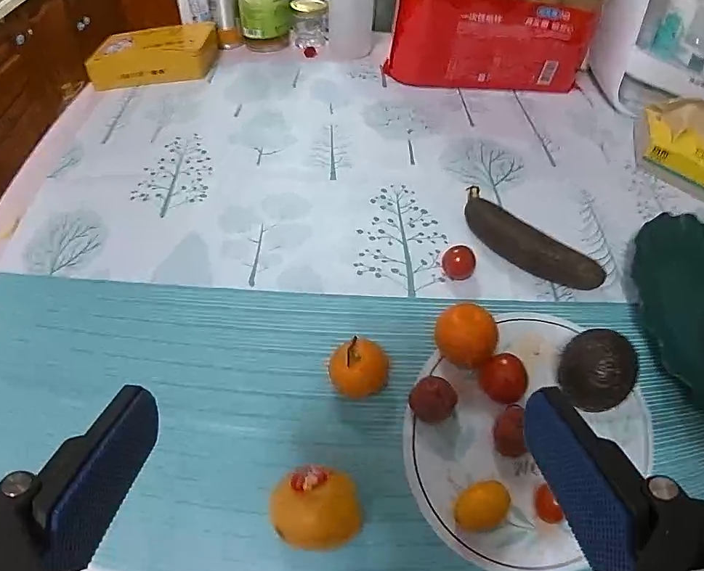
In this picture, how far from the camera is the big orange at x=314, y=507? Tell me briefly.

In this image, the depth of the big orange at x=314, y=507 is roughly 210 mm.

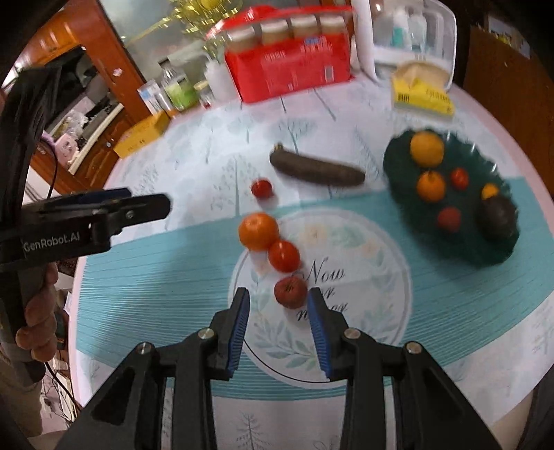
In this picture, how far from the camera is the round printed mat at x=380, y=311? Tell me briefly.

In this image, the depth of the round printed mat at x=380, y=311 is roughly 185 mm.

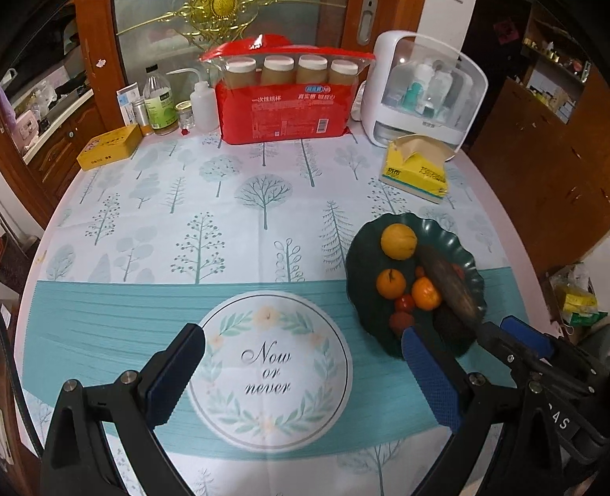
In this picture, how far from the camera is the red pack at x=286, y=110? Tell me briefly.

In this image, the depth of the red pack at x=286, y=110 is roughly 415 mm.

